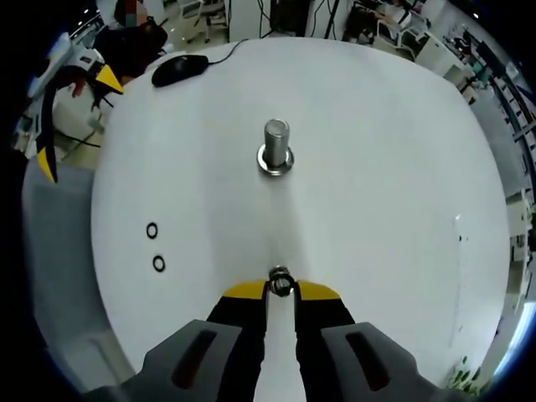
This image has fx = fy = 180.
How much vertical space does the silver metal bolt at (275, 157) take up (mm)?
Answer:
67 millimeters
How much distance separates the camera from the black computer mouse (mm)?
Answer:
194 millimeters
